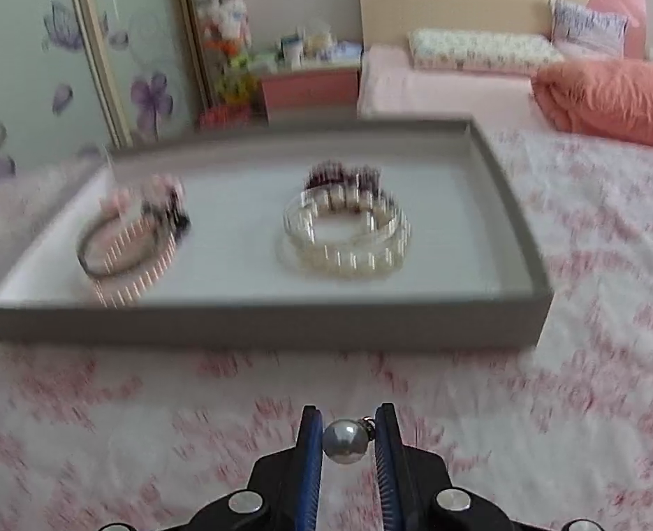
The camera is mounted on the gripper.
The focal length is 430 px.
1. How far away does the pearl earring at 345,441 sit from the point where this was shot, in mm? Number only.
112
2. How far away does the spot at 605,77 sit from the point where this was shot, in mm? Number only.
899
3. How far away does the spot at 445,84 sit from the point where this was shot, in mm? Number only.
1430
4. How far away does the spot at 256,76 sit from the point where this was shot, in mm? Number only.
1871
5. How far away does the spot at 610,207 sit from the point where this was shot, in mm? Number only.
264
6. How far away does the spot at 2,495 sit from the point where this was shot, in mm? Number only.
142
